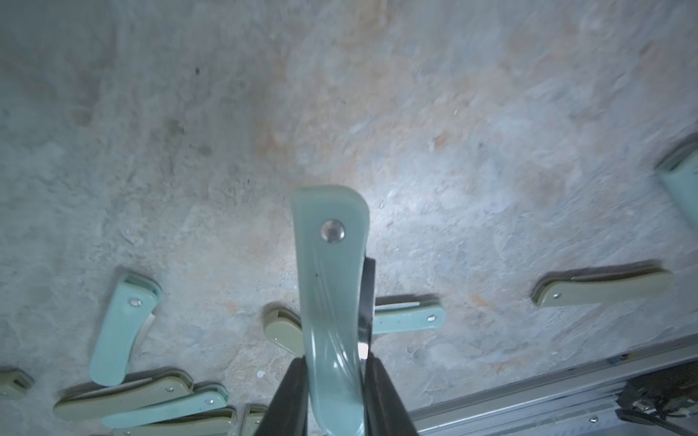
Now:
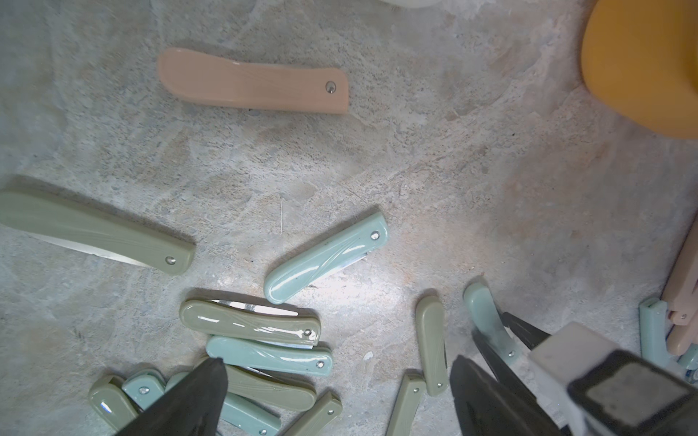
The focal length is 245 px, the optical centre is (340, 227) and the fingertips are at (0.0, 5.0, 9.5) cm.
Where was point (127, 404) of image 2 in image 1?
out of view
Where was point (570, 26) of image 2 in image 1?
out of view
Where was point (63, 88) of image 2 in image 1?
out of view
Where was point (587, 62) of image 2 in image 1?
out of view
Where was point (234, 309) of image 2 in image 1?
[97, 397]
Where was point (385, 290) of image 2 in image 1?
[220, 326]
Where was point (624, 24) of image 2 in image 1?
out of view
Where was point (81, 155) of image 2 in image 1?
out of view
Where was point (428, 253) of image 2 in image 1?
[230, 275]
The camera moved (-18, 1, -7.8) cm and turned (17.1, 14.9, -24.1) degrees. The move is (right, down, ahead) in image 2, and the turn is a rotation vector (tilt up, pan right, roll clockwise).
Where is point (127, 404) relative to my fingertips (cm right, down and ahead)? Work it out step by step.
In image 1: out of view, so can't triangulate
Depth ~ 17.3 cm
Right of the camera ~ -15.2 cm
Down from the camera ~ 11.8 cm
Offset = (right, down, depth) - fingertips = (-15.2, 11.8, 17.3) - (0.0, 5.0, 9.5) = (-15.2, 6.8, 7.8) cm
Would the fingertips close on that exact spot? no
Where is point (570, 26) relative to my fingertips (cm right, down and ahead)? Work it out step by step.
In image 1: out of view, so can't triangulate
Depth ~ 15.5 cm
Right of the camera ~ 14.6 cm
Down from the camera ~ -12.0 cm
Offset = (right, down, depth) - fingertips = (14.6, -12.0, 15.5) - (0.0, 5.0, 9.5) = (14.6, -17.0, 6.0) cm
Would the fingertips close on that exact spot? no
